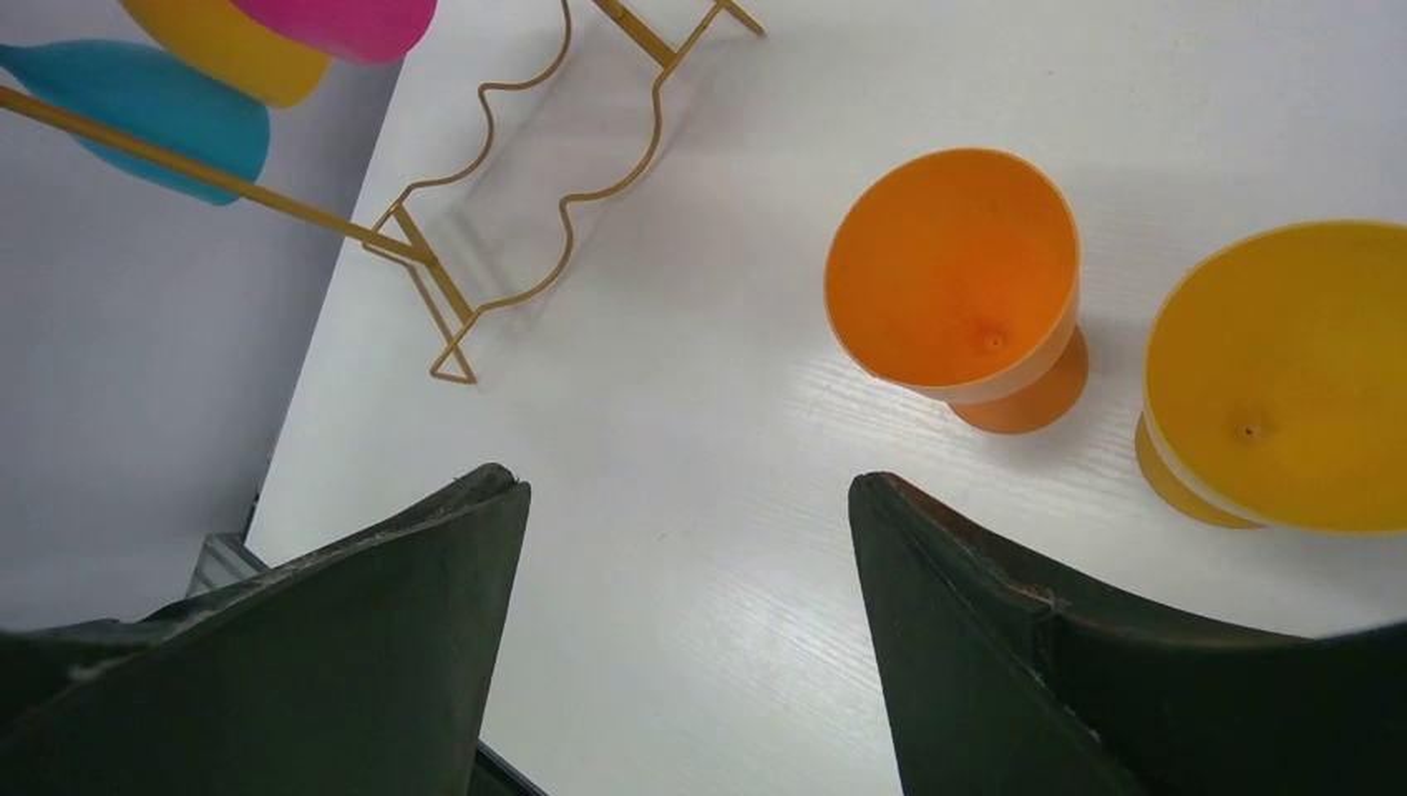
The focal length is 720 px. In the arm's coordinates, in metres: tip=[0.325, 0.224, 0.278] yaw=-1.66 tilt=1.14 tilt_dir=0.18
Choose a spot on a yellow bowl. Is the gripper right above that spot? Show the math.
Yellow bowl: at (1286, 314)
Going straight down, the gripper lands at: (953, 516)
Gap right in the picture: about 0.128 m
Gap up in the picture: about 0.056 m
Picture right, in the arm's axes = (cos(yaw), sin(yaw)) = (cos(-1.66), sin(-1.66)) = (-0.089, -0.996)
Picture up, in the arm's axes = (-sin(yaw), cos(yaw)) = (0.996, -0.089)
Move = gap right * picture right + gap up * picture up = 0.128 * (-0.089, -0.996) + 0.056 * (0.996, -0.089) = (0.044, -0.132) m
Target = tip + move = (0.325, 0.224) + (0.044, -0.132) = (0.369, 0.092) m
Distance to move = sqrt(0.044^2 + (-0.132)^2) = 0.139 m
Lined up (within 0.02 m)? 0.139 >= 0.02, so no
